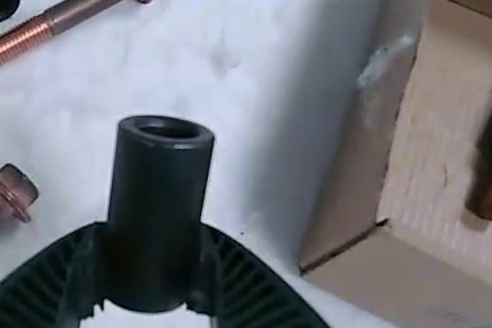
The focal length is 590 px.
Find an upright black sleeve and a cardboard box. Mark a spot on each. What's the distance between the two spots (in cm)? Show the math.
Upright black sleeve: pixel (161, 179), depth ≈ 10.5 cm
Cardboard box: pixel (428, 219), depth ≈ 20.5 cm
Offset in the image plane ≈ 9.1 cm
Depth offset = 20.5 - 10.5 = 10.0 cm
Straight-line distance = √(offset in the image plane² + depth offset²) = √(9.1² + 10.0²) = 13.5 cm
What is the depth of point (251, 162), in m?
0.204
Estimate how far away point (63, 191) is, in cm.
18.9
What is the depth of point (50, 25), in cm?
20.4
